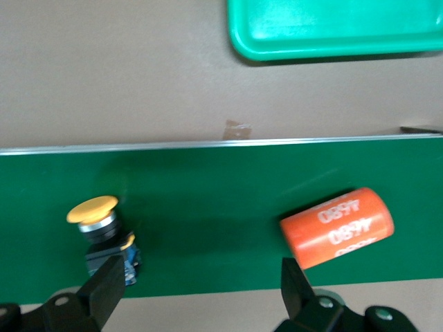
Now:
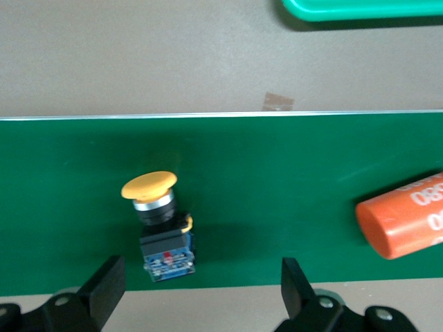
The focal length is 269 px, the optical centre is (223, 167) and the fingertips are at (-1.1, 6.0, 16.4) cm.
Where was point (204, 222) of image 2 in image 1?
[149, 238]
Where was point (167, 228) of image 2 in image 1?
[109, 246]
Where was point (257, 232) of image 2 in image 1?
[195, 247]
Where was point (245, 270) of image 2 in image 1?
[183, 280]
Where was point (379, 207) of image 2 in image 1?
[292, 224]
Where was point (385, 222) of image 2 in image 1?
[295, 238]
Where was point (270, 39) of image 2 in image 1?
[228, 74]
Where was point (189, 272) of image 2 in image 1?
[130, 283]
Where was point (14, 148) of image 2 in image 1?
out of view
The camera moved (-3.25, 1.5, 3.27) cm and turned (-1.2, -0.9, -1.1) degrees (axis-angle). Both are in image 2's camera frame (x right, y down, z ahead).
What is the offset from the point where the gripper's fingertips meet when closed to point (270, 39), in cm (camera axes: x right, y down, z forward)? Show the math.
Same point in image 1: (228, 74)
Lens distortion: small
Without the rotation = (228, 74) rotated by (1.2, 0.9, 1.1) degrees = (234, 68)
Disparity in x = 234 - 270 = -36 px
Pixels from centre = 234 - 223 = 11 px
Depth = (focal length × move right - pixels from centre × move ahead) / disparity = (269 × (-3.25) - 11 × 3.27) / (-36) = (-874.25 - 35.97) / (-36) = -910.22 / (-36) = 25.3 cm
Right of the camera = (x - centre x) × depth / focal length = (270 - 223) × 25.3 / 269 = 4.4 cm
Down from the camera = (y - centre y) × depth / focal length = (39 - 167) × 25.3 / 269 = -12.0 cm
From the fingertips = (right, down, depth) - fingertips = (4.4, -12.0, 25.3) - (-1.1, 6.0, 16.4) = (5.5, -18.0, 8.9) cm
Would the fingertips close on that exact spot? no
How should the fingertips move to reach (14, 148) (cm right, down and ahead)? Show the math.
Same point in image 1: out of view, so can't triangulate
Depth ≈ 19.6 cm
Right of the camera ≈ -15.5 cm
Down from the camera ≈ -1.4 cm
From the fingertips = (right, down, depth) - fingertips = (-15.5, -1.4, 19.6) - (-1.1, 6.0, 16.4) = (-14.4, -7.4, 3.2) cm
Would the fingertips close on that exact spot? no
